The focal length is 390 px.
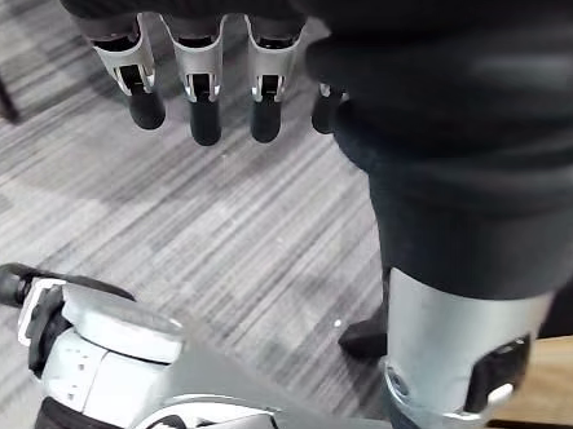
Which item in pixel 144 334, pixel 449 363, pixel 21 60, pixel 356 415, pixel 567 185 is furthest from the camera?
pixel 21 60

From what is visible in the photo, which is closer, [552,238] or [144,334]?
[552,238]

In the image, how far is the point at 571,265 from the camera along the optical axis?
0.071 metres

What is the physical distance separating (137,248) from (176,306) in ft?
0.366

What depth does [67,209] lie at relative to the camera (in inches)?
23.25

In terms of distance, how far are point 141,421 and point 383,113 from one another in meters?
0.181

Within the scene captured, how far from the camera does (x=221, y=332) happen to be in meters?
0.580

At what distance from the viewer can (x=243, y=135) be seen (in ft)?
2.399

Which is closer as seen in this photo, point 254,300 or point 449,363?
point 449,363

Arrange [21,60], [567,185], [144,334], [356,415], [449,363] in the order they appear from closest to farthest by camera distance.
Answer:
[567,185] → [449,363] → [144,334] → [356,415] → [21,60]

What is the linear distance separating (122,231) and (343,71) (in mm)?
602

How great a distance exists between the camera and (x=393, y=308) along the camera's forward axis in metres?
0.084

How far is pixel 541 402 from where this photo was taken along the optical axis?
1.300 ft

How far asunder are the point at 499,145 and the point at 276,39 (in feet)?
0.339

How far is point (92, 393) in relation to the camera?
24.1 centimetres

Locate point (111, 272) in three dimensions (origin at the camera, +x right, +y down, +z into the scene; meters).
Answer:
(-0.267, 0.088, 0.570)

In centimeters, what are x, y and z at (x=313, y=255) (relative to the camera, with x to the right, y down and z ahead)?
(4.5, 7.0, 67.3)

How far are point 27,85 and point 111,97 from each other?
14.4 centimetres

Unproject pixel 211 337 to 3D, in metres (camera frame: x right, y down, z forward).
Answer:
(-0.113, 0.186, 0.573)

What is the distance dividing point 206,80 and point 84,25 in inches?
2.66

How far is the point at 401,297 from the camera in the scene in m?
0.081

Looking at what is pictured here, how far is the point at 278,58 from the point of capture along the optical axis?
0.503 ft

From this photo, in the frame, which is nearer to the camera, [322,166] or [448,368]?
[448,368]
